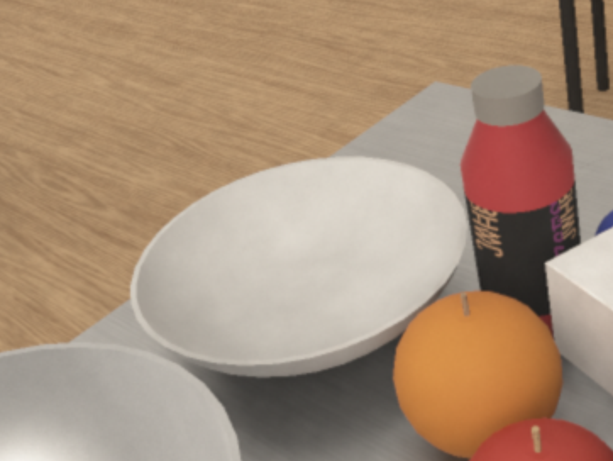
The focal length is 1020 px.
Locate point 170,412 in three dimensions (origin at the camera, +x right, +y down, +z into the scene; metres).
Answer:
(-0.053, 0.071, 0.403)

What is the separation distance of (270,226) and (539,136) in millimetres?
199

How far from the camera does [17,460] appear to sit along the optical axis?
0.43 m

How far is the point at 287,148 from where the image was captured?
2.35 metres

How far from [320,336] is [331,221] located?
0.09m

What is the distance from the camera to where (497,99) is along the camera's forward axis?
41.7cm

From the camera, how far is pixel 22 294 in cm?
208.5

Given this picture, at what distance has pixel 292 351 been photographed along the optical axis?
503 mm

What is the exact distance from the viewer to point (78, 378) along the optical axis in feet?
1.38

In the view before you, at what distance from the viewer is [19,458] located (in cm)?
43.3

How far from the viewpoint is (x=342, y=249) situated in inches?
22.25

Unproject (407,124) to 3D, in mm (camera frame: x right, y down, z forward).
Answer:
(67, -71, 676)
